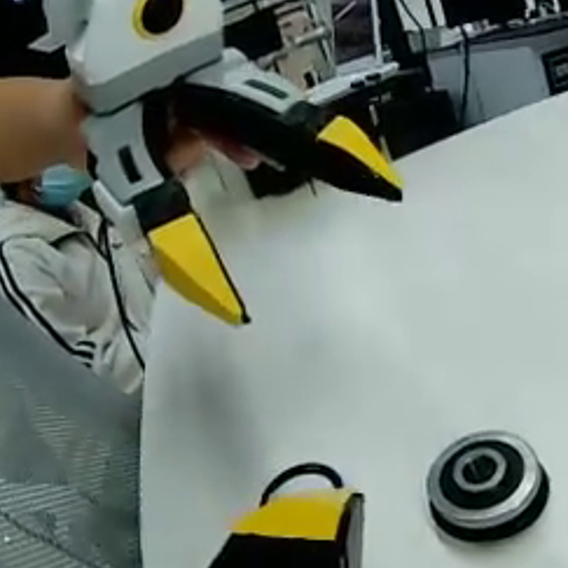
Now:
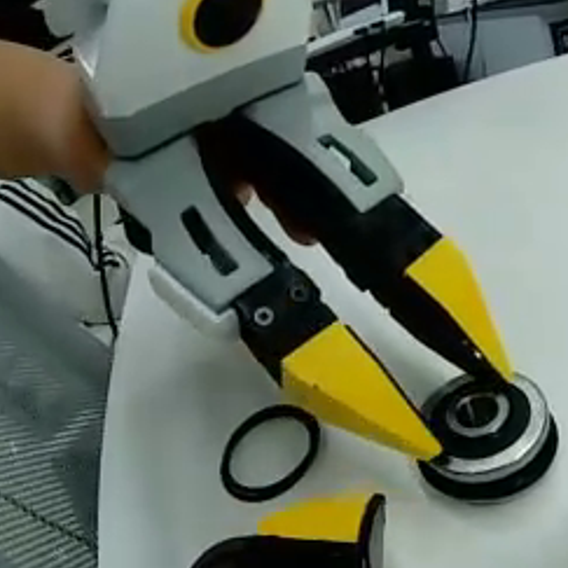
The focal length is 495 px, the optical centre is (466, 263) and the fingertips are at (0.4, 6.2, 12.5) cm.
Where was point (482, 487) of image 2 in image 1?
[485, 531]
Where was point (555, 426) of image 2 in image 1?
[546, 475]
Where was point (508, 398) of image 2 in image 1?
[505, 456]
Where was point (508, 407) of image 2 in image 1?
[505, 465]
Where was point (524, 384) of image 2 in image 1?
[518, 443]
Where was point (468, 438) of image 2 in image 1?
[472, 492]
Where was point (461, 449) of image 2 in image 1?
[466, 502]
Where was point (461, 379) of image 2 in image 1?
[464, 441]
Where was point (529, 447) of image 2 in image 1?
[524, 496]
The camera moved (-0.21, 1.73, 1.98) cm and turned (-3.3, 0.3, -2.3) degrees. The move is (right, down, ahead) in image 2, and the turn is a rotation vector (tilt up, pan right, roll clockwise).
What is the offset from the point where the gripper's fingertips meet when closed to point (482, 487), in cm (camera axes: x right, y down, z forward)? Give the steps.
Match in image 1: (485, 531)
Lens distortion: too large to triangulate
Depth by eye ~ 13.1 cm
Right of the camera ~ 0.5 cm
Down from the camera ~ 6.4 cm
Offset = (right, down, depth) - fingertips = (0.5, 6.4, 13.1) - (0.4, 6.2, 12.5) = (0.1, 0.2, 0.6) cm
Between the fingers? maybe
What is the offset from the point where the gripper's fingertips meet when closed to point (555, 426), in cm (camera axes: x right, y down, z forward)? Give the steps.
Match in image 1: (546, 475)
Lens distortion: too large to triangulate
Depth by eye ~ 14.4 cm
Right of the camera ~ 2.7 cm
Down from the camera ~ 5.0 cm
Offset = (right, down, depth) - fingertips = (2.7, 5.0, 14.4) - (0.4, 6.2, 12.5) = (2.3, -1.2, 1.9) cm
Between the fingers? no
